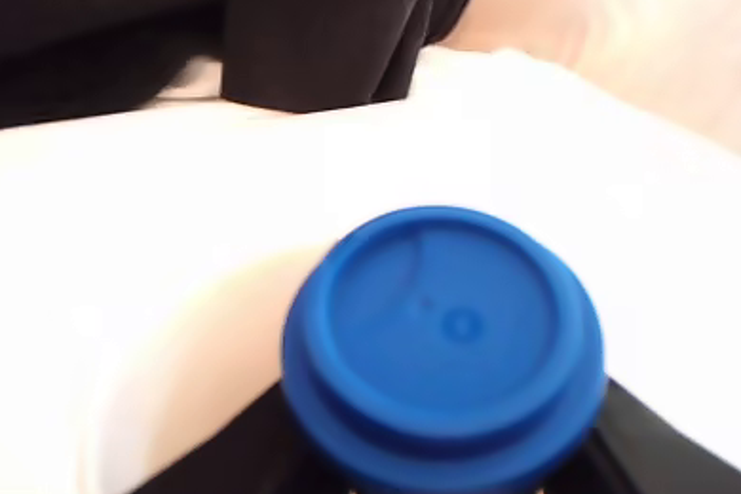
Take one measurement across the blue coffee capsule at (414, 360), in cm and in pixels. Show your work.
True size ≈ 3.0 cm
Edges: (304, 282), (560, 463)
Size in pixels = sqrt((560 - 304)^2 + (463 - 282)^2) = 314 px
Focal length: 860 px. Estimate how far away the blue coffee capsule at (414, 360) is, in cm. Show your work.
Depth = focal length * true size / size in pixels = 860 * 3.0 / 314 = 8.2 cm
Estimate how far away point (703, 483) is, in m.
0.084
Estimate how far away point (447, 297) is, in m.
0.087
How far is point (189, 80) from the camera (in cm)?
32.2
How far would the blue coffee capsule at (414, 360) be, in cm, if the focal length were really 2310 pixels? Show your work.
Depth = focal length * true size / size in pixels = 2310 * 3.0 / 314 = 22.1 cm
